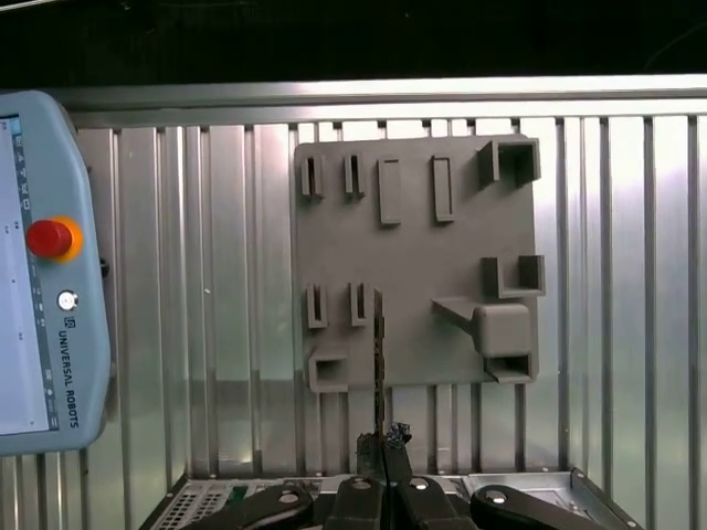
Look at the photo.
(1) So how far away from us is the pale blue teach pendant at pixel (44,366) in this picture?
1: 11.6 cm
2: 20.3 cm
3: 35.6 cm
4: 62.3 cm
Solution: 3: 35.6 cm
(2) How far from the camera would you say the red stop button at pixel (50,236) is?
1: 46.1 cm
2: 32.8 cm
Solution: 2: 32.8 cm
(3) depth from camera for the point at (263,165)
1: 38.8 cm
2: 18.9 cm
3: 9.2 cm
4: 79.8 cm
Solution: 1: 38.8 cm
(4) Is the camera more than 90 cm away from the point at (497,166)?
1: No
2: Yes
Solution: 1: No
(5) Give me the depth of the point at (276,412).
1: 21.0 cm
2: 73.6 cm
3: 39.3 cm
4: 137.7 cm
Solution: 3: 39.3 cm
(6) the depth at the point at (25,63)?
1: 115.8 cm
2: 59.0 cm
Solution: 1: 115.8 cm
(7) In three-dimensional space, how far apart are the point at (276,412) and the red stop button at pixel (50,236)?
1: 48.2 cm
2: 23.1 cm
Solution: 2: 23.1 cm
